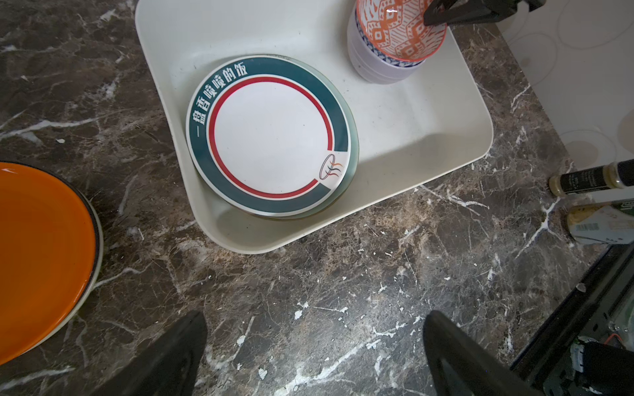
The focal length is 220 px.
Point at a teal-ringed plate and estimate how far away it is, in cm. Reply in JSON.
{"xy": [271, 137], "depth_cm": 26.1}
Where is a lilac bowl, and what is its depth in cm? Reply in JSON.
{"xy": [377, 68], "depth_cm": 28.1}
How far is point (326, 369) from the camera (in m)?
0.250
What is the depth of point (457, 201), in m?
0.347
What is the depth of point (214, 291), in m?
0.236
